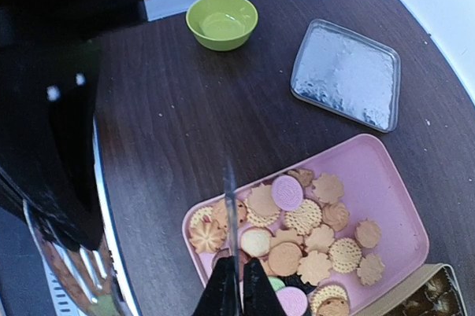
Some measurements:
How far is the pink cookie at (287, 189) from the end of the gripper fingers (m)? Roughly is fine.
0.23 metres.
In the approach direction, what's the distance between the fingertips and the pink tray at (376, 196) (m)? Roughly is fine.
0.20 metres.
How far must I translate sideways so my jaws align with the pink tray at (376, 196) (m)? Roughly is fine.
Right by 0.20 metres.
